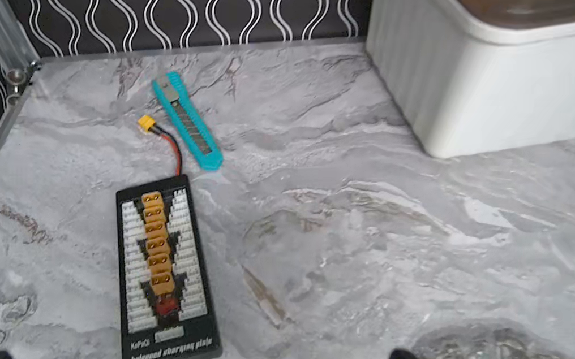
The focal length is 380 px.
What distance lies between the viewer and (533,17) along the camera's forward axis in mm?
264

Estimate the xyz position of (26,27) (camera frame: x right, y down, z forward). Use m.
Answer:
(-0.359, -0.197, 0.452)

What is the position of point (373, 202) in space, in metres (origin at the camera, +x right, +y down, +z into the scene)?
(0.067, 0.017, 0.347)

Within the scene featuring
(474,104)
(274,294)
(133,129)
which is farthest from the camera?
(133,129)

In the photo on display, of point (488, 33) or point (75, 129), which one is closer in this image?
point (488, 33)

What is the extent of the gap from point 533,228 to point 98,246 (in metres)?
0.346

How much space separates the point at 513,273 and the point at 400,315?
0.288 feet

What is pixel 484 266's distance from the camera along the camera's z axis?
319 millimetres

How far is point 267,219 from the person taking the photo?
33.2cm

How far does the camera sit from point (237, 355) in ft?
0.877

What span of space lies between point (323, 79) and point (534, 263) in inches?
9.42

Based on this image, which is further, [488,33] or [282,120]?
[282,120]

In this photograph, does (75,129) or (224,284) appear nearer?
(224,284)

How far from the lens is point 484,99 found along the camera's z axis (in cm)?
31.5

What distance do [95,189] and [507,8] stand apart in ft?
1.125

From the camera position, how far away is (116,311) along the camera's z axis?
0.276 metres

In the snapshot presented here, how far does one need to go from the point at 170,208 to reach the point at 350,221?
151mm

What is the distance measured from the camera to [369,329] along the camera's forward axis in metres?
0.286

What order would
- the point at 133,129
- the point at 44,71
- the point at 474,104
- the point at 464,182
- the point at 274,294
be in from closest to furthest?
the point at 274,294 < the point at 474,104 < the point at 464,182 < the point at 133,129 < the point at 44,71

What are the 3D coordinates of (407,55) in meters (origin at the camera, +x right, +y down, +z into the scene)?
(0.100, -0.104, 0.367)

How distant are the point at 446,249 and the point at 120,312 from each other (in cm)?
24.8

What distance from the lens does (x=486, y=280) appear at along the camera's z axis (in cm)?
31.3

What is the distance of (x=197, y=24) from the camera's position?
0.481m
